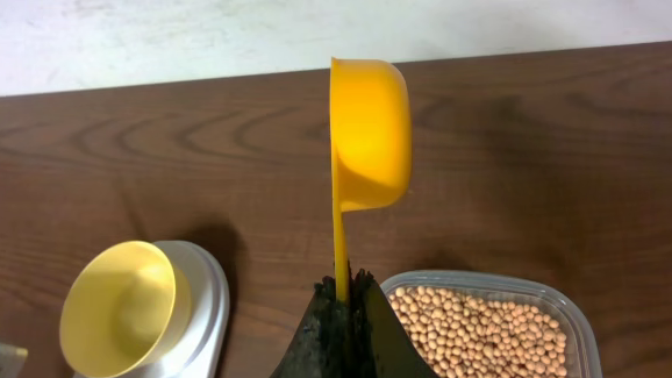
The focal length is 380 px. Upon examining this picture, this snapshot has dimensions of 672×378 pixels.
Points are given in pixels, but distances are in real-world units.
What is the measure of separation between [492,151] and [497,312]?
0.184m

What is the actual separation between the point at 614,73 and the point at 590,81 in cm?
2.8

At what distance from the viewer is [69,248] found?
1.622 ft

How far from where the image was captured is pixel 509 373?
0.279 metres

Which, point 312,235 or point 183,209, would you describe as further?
point 183,209

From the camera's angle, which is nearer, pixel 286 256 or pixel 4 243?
pixel 286 256

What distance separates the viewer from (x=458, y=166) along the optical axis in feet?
1.349

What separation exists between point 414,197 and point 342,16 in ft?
0.752

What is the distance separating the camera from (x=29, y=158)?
23.42 inches

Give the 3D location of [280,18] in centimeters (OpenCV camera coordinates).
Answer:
(-6.7, -20.8, 45.1)

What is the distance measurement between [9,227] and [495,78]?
0.692 metres

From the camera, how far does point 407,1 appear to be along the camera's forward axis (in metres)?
0.415

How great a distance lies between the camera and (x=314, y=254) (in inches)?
16.01

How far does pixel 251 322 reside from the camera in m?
0.391

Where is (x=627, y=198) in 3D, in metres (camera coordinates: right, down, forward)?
(0.278, 0.009, 0.357)

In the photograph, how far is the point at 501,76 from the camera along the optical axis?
0.451 m

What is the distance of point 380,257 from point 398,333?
1.062 ft

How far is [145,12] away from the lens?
46.3cm

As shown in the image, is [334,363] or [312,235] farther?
[312,235]

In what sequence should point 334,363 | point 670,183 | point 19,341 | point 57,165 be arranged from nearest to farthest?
point 334,363, point 670,183, point 19,341, point 57,165

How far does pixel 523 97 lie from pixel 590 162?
10.3 centimetres

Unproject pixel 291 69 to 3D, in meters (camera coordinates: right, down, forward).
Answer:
(-0.063, -0.170, 0.530)

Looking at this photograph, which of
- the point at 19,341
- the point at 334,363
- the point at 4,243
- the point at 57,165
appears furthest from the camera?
the point at 57,165
